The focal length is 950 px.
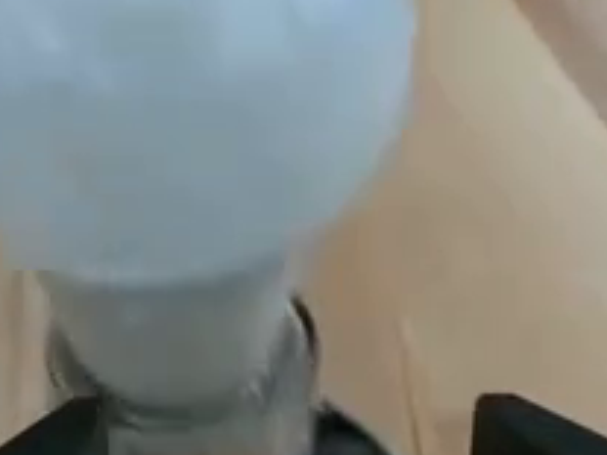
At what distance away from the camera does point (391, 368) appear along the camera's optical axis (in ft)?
0.787

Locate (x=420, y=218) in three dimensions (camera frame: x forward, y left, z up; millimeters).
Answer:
(285, -34, 2)

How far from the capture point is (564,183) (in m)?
0.299

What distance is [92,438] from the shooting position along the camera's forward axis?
0.092 metres

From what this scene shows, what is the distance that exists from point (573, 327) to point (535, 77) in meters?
0.122

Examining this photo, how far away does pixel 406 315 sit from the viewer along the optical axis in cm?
25.4

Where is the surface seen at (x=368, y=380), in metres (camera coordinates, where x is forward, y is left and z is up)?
(0.236, -0.016, -0.038)

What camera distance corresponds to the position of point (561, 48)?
36.2 centimetres

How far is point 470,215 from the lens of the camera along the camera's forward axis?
28.6 centimetres

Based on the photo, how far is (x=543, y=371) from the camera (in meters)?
0.241

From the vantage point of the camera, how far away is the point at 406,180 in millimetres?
299

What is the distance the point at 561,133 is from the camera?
320 millimetres

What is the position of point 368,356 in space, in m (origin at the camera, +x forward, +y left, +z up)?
(0.242, -0.016, -0.033)
